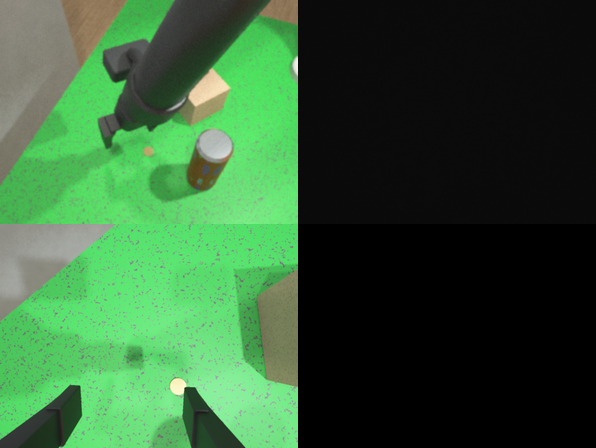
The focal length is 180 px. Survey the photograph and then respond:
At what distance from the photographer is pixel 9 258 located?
0.479 meters

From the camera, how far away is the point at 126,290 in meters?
0.223

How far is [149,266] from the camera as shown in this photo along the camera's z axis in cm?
22.4

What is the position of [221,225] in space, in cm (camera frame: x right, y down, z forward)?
(9.1, -13.9, 22.0)

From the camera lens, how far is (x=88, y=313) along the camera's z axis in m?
0.225

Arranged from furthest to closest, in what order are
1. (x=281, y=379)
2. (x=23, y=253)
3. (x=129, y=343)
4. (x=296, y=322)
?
(x=23, y=253) > (x=129, y=343) > (x=281, y=379) > (x=296, y=322)

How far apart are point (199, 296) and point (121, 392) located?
14.9 cm

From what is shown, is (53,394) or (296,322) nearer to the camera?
(296,322)

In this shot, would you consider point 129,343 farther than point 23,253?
No

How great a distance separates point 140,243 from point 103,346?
0.142 meters

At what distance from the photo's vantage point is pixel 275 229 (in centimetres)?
21.3

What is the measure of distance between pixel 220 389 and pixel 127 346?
0.117 meters

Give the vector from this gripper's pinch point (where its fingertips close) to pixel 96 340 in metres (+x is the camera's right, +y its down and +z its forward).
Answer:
(-0.055, -0.038, 0.106)

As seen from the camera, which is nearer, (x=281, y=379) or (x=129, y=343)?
(x=281, y=379)

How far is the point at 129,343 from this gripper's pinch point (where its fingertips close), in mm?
108

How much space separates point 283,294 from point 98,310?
19.7 cm

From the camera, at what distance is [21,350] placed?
0.228 meters

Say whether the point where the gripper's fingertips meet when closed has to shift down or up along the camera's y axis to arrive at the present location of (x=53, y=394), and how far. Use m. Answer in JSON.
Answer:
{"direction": "down", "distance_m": 0.030}

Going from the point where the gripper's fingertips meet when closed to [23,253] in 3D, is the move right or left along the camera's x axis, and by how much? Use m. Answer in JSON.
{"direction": "left", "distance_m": 0.342}

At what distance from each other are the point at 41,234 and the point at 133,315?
0.463 metres

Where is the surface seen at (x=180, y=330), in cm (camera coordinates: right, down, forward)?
(3.7, -0.6, 21.0)

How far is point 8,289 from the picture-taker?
0.550 meters

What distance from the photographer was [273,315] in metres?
0.175

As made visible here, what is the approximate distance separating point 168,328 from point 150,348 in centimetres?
3.3

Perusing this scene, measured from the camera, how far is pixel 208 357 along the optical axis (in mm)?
203

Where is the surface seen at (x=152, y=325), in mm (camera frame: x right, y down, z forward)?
(4, -13, 214)

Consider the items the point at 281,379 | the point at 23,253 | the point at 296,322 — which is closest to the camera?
the point at 296,322
